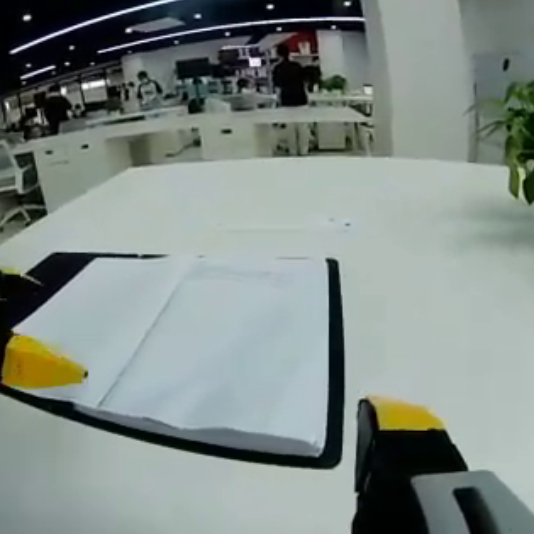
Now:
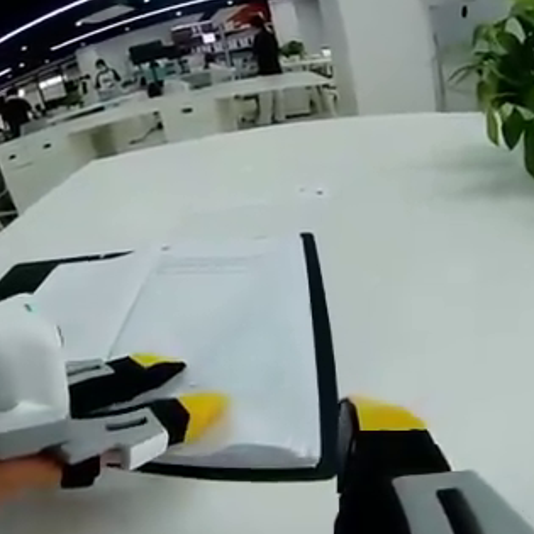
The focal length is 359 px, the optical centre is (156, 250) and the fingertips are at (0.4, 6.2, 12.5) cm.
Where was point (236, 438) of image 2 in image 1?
[249, 426]
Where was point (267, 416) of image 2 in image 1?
[279, 410]
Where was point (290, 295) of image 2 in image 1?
[311, 311]
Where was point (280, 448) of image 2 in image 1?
[288, 438]
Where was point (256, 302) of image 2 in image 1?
[280, 313]
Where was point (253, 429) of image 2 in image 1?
[265, 420]
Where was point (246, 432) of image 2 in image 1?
[259, 422]
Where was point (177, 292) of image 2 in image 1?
[207, 296]
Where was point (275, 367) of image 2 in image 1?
[291, 370]
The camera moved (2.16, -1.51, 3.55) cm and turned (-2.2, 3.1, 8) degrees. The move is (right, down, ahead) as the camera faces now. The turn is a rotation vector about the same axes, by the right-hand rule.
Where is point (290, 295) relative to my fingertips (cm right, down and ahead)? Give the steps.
Match in image 1: (311, 311)
Lens distortion: large, but it mostly cancels out here
With the camera's turn undone = (311, 311) rotated by (2.2, -3.1, -8) degrees = (294, 276)
Parallax in y = 276 − 295 = -19 px
Pixels from centre = 276 − 250 = 26 px
Depth = (focal length × move down − pixels from centre × move ahead) / parallax = (359 × (-1.51) − 26 × 3.55) / (-19) = (-542.09 − 92.3) / (-19) = -634.39 / (-19) = 33.4 cm
Right of the camera ≈ 13.2 cm
Down from the camera ≈ 4.5 cm
Offset = (right, down, depth) − fingertips = (13.2, 4.5, 33.4) − (0.4, 6.2, 12.5) = (12.8, -1.7, 20.9) cm
Between the fingers? no
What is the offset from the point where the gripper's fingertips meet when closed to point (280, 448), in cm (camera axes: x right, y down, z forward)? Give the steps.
Match in image 1: (288, 438)
Lens distortion: too large to triangulate
Depth by eye ≈ 19.2 cm
Right of the camera ≈ 7.8 cm
Down from the camera ≈ 12.5 cm
Offset = (right, down, depth) − fingertips = (7.8, 12.5, 19.2) − (0.4, 6.2, 12.5) = (7.4, 6.3, 6.7) cm
Between the fingers? no
